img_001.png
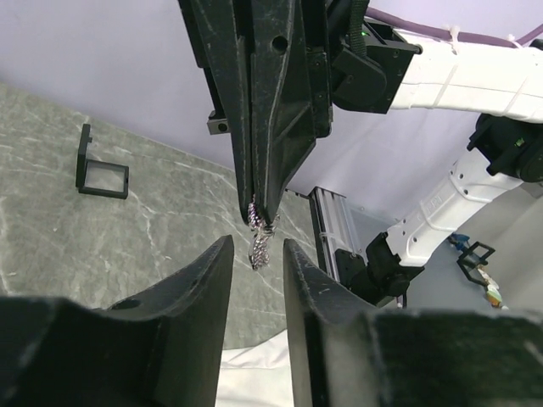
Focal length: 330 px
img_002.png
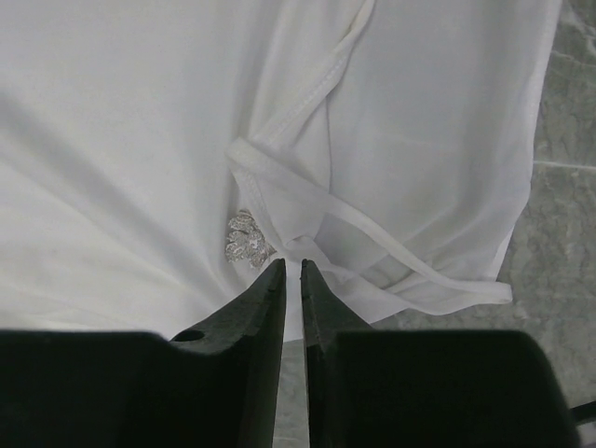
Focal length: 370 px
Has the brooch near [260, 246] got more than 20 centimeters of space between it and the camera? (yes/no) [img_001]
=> no
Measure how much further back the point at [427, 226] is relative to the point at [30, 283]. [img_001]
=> about 9.7 centimeters
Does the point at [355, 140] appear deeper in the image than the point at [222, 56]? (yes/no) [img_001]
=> yes
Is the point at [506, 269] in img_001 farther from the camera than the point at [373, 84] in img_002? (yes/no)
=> yes
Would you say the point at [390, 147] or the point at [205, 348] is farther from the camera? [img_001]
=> the point at [390, 147]
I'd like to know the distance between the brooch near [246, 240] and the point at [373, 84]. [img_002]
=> about 9.4 centimeters
